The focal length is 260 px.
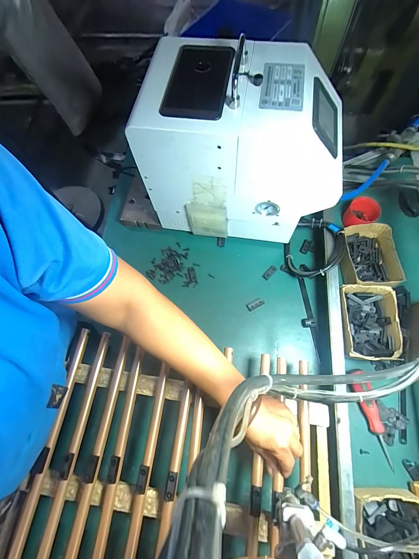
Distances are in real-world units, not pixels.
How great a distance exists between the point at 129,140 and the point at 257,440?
1.574ft

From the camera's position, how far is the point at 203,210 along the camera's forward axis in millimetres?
528

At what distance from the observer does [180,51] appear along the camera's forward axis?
43.7 centimetres

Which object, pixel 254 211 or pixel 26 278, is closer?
pixel 26 278

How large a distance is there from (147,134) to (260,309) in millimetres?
385

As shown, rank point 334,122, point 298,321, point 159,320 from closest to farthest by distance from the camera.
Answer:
1. point 159,320
2. point 334,122
3. point 298,321

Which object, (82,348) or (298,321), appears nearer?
(82,348)

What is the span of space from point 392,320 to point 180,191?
0.47 meters

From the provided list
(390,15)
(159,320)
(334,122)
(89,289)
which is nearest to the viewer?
(89,289)

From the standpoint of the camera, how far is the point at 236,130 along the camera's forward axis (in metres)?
0.37

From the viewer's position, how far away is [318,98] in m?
0.42

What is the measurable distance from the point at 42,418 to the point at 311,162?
57.4cm

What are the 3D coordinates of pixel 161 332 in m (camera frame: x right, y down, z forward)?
(-0.064, 0.071, 0.344)

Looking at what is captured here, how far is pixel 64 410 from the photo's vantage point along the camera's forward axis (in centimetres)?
44.5

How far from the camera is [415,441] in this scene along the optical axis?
0.45m

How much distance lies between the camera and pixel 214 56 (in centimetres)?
40.2

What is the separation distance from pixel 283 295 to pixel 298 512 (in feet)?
1.24

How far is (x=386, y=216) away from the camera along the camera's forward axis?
2.119ft

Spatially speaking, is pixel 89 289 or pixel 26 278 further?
pixel 89 289

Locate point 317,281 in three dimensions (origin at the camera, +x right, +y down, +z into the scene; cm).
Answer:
(23.6, 0.5, 56.3)

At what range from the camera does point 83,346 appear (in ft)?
1.58

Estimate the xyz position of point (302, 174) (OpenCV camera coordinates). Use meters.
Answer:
(0.161, -0.182, 0.445)

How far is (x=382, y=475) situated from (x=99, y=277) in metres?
0.55
